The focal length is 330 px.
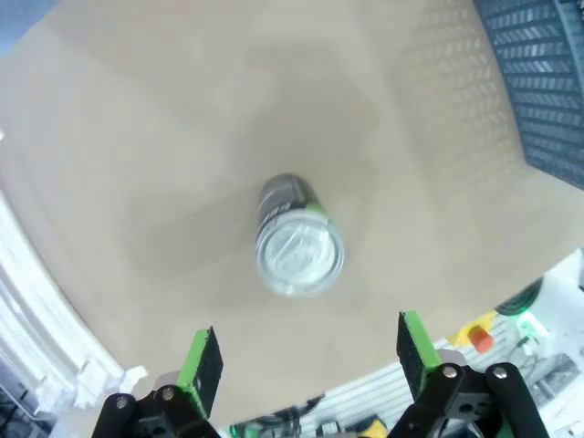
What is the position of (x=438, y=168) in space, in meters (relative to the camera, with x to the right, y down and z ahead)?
(0.152, -0.074, 0.331)

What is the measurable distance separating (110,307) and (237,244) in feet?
0.608

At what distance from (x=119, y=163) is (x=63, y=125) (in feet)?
0.272

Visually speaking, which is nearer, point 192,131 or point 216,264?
point 192,131

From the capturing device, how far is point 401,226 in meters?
0.352

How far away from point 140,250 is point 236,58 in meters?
0.222

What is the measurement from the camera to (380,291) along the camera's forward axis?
1.250 feet

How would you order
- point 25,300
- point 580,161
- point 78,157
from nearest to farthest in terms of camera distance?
point 580,161, point 78,157, point 25,300

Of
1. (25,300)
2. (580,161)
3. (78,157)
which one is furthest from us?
(25,300)

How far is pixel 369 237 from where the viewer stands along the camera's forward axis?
0.353m

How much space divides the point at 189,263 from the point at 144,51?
0.738 ft

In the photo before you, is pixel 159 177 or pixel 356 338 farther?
pixel 356 338

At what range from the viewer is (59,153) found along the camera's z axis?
282 millimetres

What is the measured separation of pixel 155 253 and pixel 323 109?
23.0 cm

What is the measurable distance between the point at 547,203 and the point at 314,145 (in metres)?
0.335

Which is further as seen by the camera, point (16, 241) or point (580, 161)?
point (16, 241)

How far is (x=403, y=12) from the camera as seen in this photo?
26.6 cm

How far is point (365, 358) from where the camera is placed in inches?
16.48

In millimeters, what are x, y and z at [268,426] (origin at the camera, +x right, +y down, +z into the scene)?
(-63, 401, 616)

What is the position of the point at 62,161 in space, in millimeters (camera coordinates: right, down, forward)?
(-254, -81, 286)

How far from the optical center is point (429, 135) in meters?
0.317

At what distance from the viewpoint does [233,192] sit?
320mm

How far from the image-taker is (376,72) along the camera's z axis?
28.9cm
